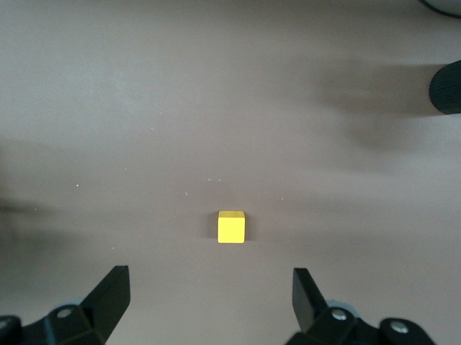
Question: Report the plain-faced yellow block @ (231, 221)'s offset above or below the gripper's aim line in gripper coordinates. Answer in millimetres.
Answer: Move 69 millimetres down.

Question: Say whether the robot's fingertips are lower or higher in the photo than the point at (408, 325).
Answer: The robot's fingertips are higher in the photo.

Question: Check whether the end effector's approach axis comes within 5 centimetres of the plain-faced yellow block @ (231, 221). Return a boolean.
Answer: False

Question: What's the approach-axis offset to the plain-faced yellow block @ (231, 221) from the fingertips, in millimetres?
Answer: 348 millimetres more.

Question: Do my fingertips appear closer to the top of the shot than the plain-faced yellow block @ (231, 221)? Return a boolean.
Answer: False.

